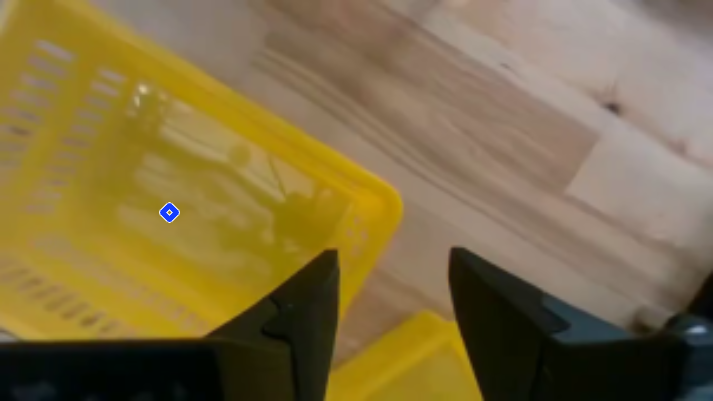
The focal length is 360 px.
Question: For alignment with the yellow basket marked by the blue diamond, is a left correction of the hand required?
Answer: yes

